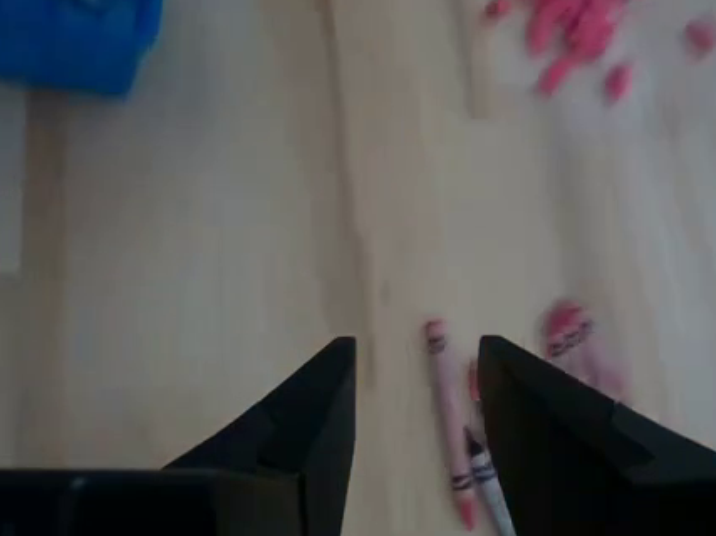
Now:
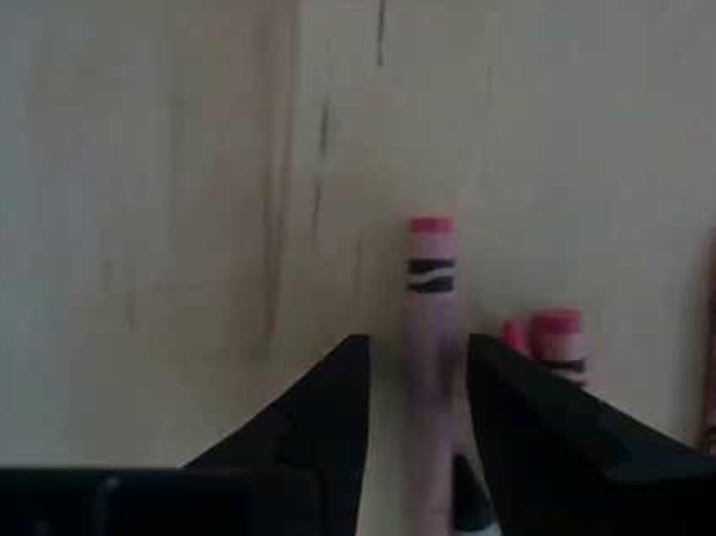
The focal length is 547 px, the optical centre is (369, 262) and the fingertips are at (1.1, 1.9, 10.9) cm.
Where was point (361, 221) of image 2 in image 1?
[406, 324]
